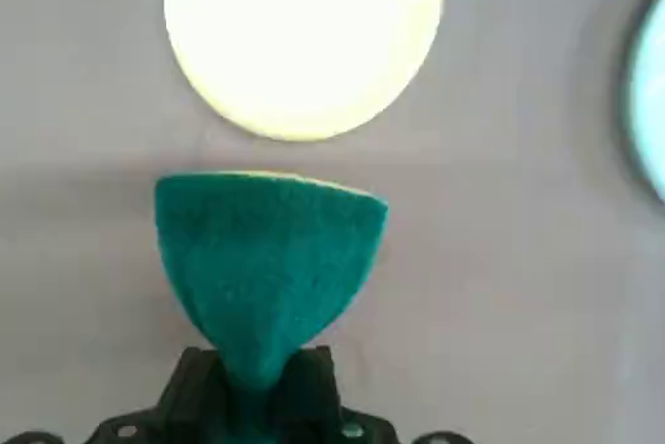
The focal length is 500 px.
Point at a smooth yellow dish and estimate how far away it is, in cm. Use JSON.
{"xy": [303, 3], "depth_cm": 25.5}
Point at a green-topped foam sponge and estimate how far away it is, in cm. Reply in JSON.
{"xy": [268, 253], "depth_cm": 12.3}
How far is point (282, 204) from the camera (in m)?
0.12
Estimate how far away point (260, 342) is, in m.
0.13
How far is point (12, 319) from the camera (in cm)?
29.4
